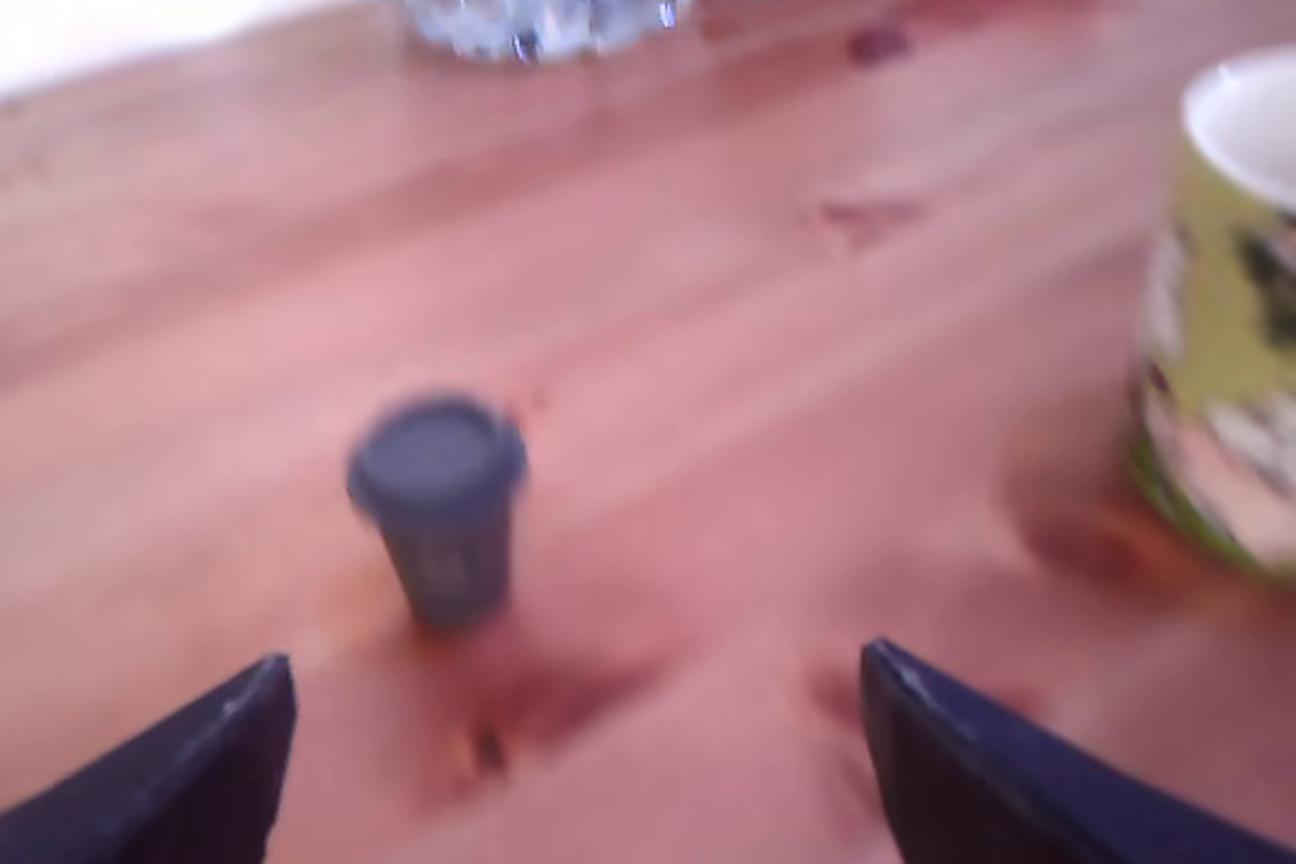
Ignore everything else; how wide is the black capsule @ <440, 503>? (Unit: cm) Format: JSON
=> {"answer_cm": 3}
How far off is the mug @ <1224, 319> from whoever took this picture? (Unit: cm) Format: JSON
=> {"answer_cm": 20}
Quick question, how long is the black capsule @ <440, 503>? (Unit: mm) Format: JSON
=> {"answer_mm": 47}
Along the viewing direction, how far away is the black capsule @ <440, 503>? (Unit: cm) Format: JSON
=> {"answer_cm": 20}
